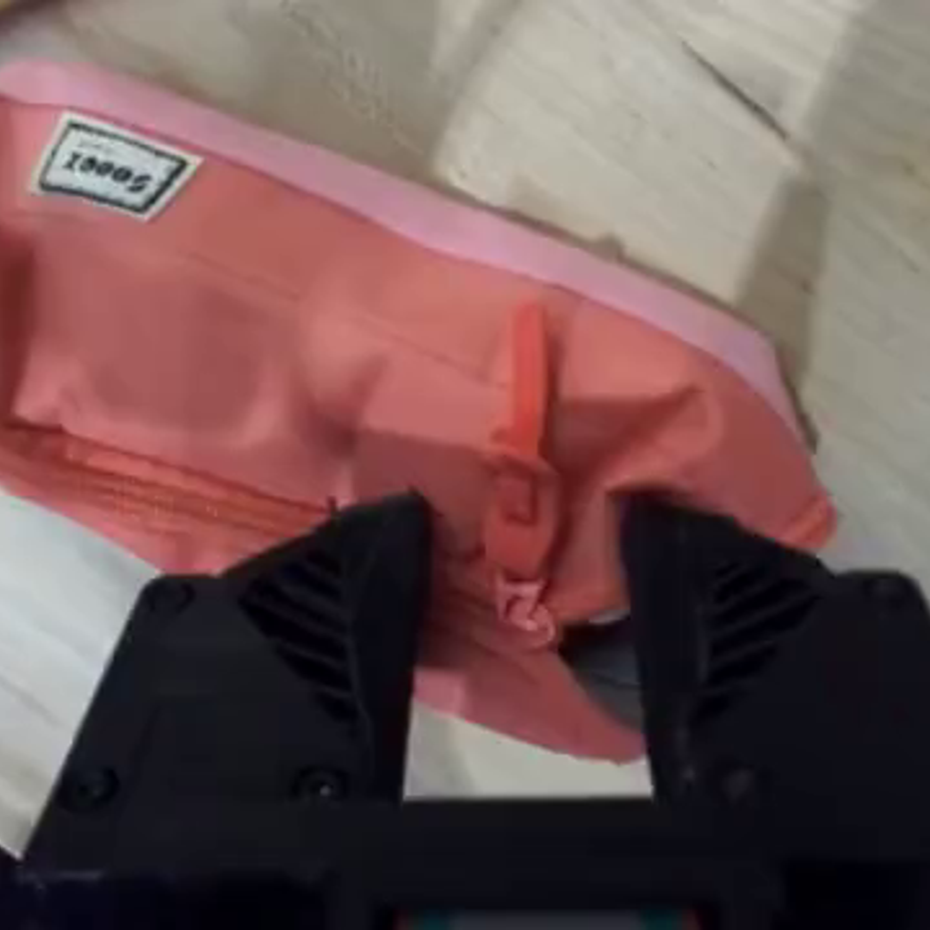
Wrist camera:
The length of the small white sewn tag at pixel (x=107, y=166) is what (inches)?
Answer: 1.3 inches
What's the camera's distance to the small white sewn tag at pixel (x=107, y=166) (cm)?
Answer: 22.1 centimeters
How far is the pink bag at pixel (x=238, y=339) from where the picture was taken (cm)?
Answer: 20.3 centimeters
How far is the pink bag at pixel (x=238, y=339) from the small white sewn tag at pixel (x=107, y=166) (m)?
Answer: 0.059 meters
